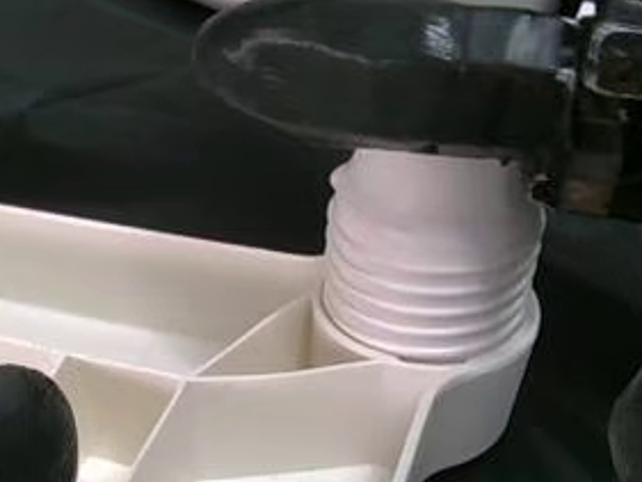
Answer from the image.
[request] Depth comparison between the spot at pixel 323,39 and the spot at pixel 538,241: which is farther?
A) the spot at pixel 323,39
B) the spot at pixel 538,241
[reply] B)
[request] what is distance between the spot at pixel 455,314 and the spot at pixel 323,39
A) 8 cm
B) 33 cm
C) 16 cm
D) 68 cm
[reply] A)
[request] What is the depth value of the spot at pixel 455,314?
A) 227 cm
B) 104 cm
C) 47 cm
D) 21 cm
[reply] D)
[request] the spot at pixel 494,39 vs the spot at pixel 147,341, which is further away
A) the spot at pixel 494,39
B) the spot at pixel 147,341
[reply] B)
